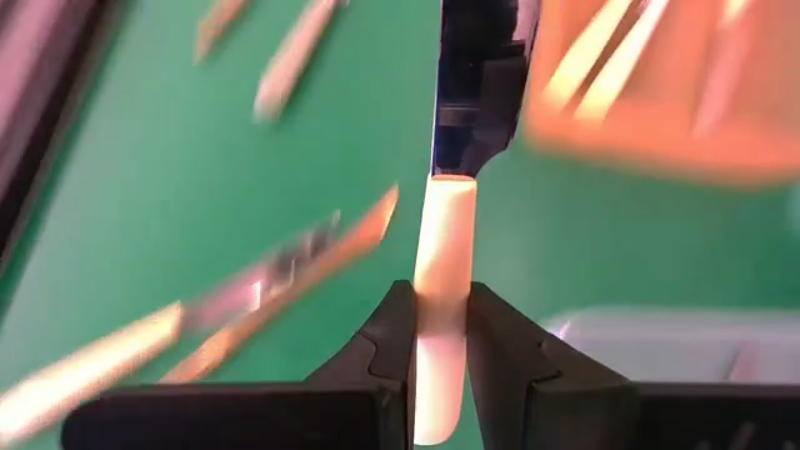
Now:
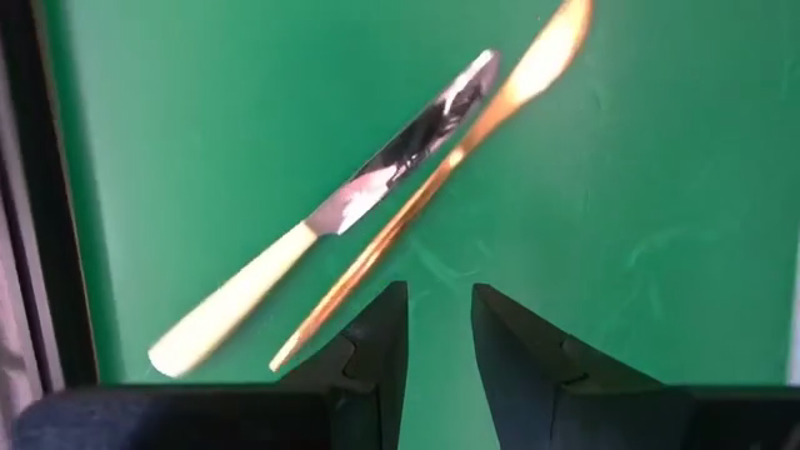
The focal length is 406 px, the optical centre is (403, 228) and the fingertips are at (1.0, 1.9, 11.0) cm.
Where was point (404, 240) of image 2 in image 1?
[248, 346]
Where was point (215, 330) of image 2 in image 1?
[59, 395]
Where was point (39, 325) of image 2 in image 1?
out of view
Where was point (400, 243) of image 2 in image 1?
[244, 347]
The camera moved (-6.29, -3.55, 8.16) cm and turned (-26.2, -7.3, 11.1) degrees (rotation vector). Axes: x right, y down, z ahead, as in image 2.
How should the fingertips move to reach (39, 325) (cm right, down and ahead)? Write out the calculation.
Same point in image 1: out of view, so can't triangulate
Estimated depth ~ 20.1 cm
Right of the camera ~ -18.3 cm
Down from the camera ~ 4.9 cm
From the fingertips = (right, down, depth) - fingertips = (-18.3, 4.9, 20.1) - (1.0, 1.9, 11.0) = (-19.3, 3.0, 9.1) cm
Between the fingers? no
